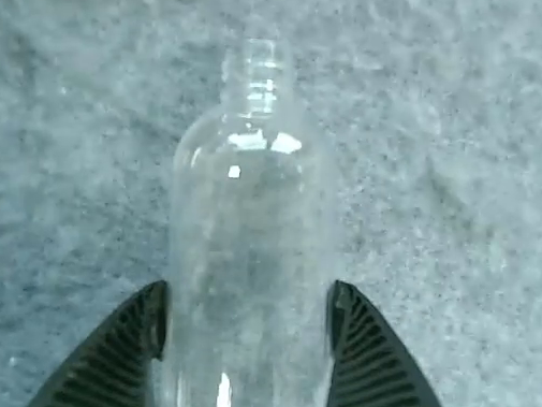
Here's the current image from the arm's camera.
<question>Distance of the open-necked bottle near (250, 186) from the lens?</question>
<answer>13.3 cm.</answer>
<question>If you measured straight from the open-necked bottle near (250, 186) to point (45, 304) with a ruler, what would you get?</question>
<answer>6.4 cm.</answer>
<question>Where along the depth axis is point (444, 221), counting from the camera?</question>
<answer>15.2 cm.</answer>
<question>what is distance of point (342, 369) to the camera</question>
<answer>9.6 cm.</answer>
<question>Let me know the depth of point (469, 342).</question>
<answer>14.8 cm.</answer>
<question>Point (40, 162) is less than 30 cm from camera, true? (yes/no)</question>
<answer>Yes.</answer>
